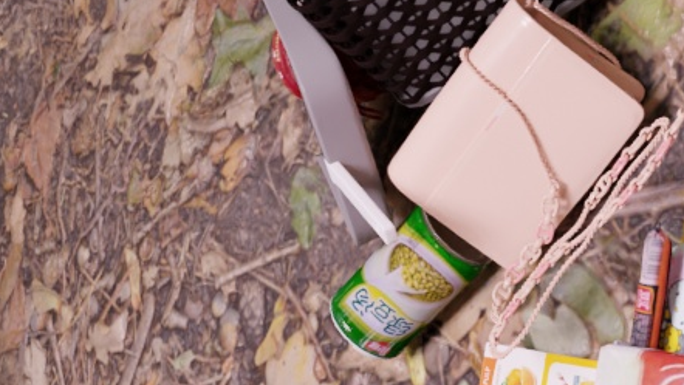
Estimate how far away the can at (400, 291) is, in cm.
104.6
